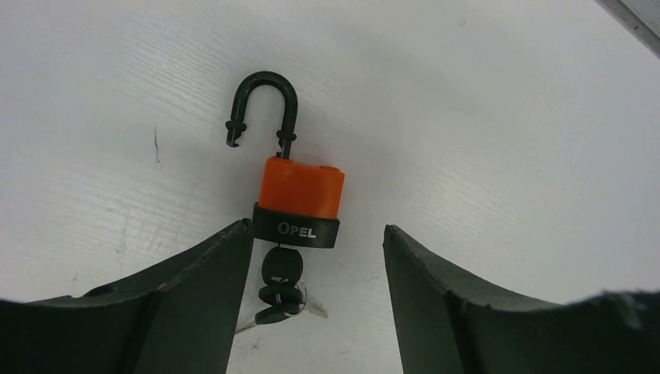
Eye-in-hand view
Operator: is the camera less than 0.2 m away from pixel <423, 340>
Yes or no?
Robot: yes
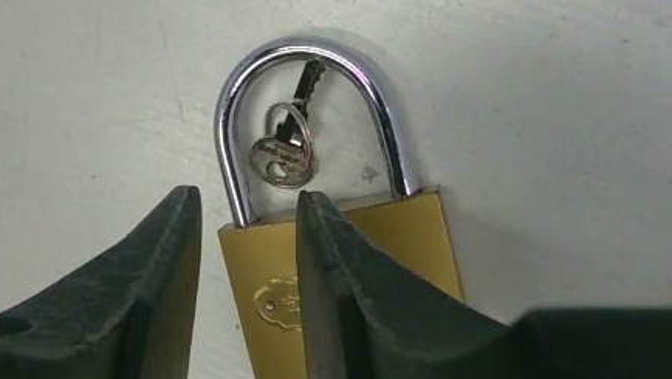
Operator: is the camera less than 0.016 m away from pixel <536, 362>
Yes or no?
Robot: no
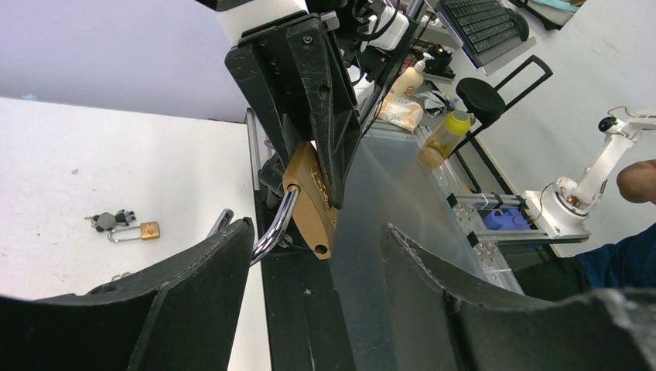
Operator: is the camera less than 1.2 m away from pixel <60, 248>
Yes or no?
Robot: yes
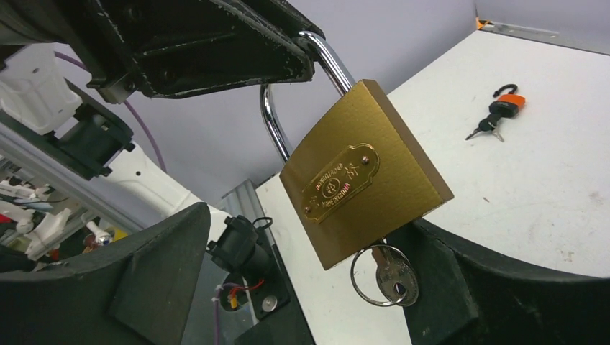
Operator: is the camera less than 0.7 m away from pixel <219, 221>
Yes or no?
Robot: yes
